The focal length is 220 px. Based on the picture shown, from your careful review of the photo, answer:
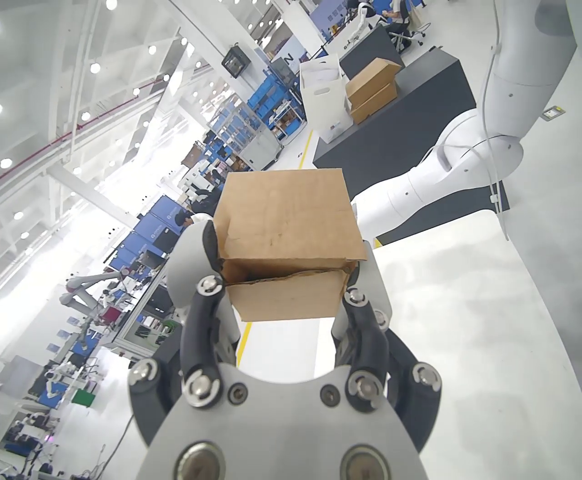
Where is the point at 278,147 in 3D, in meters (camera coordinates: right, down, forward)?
(-0.149, -2.857, 6.483)

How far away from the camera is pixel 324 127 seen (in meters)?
1.16

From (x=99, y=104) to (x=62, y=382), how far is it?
7.71 meters

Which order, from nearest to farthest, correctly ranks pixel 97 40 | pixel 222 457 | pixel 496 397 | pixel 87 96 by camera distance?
1. pixel 222 457
2. pixel 496 397
3. pixel 97 40
4. pixel 87 96

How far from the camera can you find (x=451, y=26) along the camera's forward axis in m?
3.25

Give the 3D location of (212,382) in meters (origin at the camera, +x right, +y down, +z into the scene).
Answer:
(-0.020, 0.039, 0.060)

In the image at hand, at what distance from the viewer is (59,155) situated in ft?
17.54

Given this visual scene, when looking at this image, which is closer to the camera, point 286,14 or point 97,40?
point 97,40

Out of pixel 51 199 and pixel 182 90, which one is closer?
pixel 51 199

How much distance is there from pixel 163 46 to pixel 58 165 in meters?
4.46

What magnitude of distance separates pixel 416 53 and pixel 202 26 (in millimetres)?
5249

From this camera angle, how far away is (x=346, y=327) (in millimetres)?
89

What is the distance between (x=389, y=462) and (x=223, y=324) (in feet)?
0.22

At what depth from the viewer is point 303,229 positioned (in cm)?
11.4

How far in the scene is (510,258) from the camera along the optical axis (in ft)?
1.60

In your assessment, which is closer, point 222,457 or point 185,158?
point 222,457

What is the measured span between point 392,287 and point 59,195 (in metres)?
8.89

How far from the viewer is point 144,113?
713.2 cm

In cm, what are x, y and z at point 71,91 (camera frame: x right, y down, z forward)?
(-524.9, -374.8, 484.6)

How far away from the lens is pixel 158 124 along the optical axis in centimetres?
737.4

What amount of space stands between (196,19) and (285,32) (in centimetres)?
269.9

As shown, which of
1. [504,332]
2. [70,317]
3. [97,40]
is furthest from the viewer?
[70,317]

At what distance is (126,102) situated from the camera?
6463 mm
